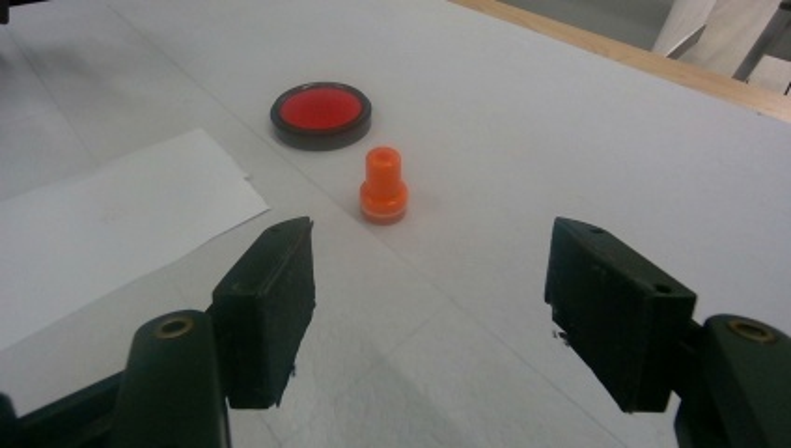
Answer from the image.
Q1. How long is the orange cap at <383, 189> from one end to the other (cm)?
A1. 3.9 centimetres

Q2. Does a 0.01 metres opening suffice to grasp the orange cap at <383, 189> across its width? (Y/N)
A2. N

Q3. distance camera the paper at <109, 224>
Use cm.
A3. 21.8 centimetres

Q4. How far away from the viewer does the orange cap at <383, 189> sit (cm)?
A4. 20.8 centimetres

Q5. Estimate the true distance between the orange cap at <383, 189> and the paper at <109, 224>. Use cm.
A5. 15.0 centimetres

